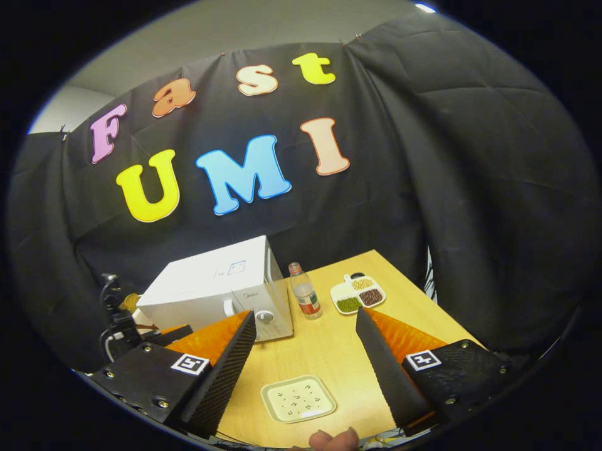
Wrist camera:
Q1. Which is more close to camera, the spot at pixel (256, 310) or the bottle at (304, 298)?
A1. The spot at pixel (256, 310) is closer.

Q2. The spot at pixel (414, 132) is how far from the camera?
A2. Depth: 0.648 metres.

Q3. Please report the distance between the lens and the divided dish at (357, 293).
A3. Looks like 0.578 metres.

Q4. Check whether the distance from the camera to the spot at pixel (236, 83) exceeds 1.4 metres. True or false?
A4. false

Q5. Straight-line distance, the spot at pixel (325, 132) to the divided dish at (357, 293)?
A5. Best guess: 0.708 metres.

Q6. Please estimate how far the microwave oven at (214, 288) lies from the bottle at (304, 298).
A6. Roughly 0.239 metres.

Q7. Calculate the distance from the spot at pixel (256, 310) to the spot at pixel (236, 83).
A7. Somewhere around 0.990 metres.

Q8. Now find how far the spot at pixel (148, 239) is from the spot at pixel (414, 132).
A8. Best guess: 1.252 metres.

